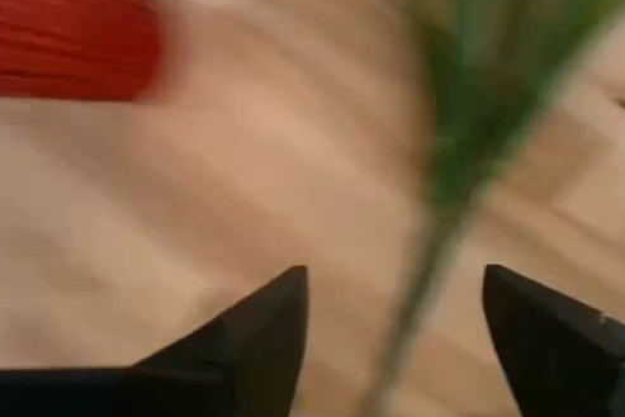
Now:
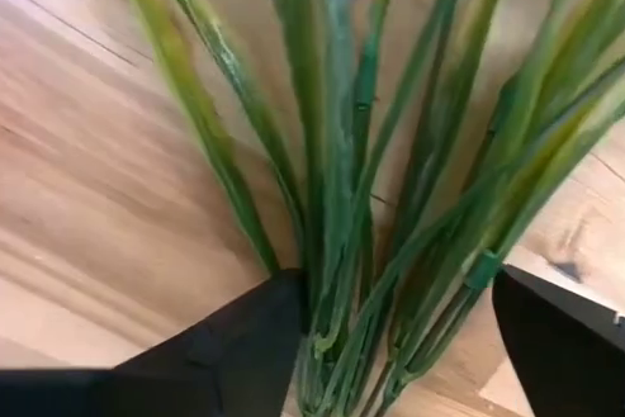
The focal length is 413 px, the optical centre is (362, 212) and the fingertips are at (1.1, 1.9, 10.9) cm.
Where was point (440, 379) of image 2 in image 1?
[524, 186]
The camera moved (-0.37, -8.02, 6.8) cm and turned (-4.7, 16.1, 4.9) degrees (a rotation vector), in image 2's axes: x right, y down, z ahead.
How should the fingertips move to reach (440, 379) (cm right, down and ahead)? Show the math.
Same point in image 1: (524, 186)
Lens distortion: small
With the camera's turn undone = (524, 186) rotated by (4.7, -16.1, -4.9) degrees = (397, 146)
Parallax in y = 146 - 379 = -233 px
Pixels from centre = 146 - 212 = -66 px
Depth = (focal length * move down - pixels from centre * move ahead) / parallax = (413 * (-8.02) - (-66) * 6.8) / (-233) = (-3312.26 - (-448.8)) / (-233) = -2863.46 / (-233) = 12.3 cm
Right of the camera = (x - centre x) * depth / focal length = (440 - 362) * 12.3 / 413 = 2.3 cm
Down from the camera = (y - centre y) * depth / focal length = (379 - 212) * 12.3 / 413 = 5.0 cm
Offset = (right, down, depth) - fingertips = (2.3, 5.0, 12.3) - (1.1, 1.9, 10.9) = (1.2, 3.1, 1.4) cm
Between the fingers? no
